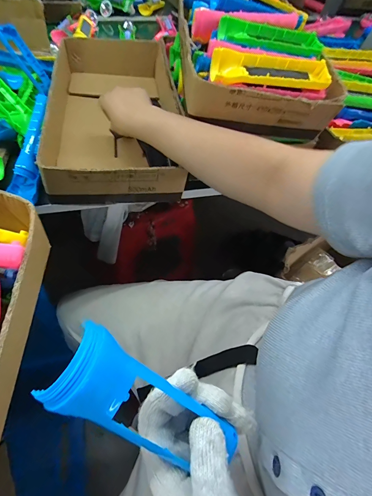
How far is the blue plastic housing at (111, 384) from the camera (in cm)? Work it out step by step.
Edge pixels: (79, 345), (230, 460)
Real size ≈ 12.8 cm
Size in pixels = sqrt((230 - 79)^2 + (460 - 345)^2) = 190 px
Focal length ≈ 280 px
Distance = focal length * real size / size in pixels = 280 * 12.8 / 190 = 18.9 cm
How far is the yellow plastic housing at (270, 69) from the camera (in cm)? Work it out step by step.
Edge pixels: (210, 65), (331, 79)
Real size ≈ 16.3 cm
Size in pixels = sqrt((331 - 210)^2 + (79 - 65)^2) = 122 px
Distance = focal length * real size / size in pixels = 280 * 16.3 / 122 = 37.4 cm
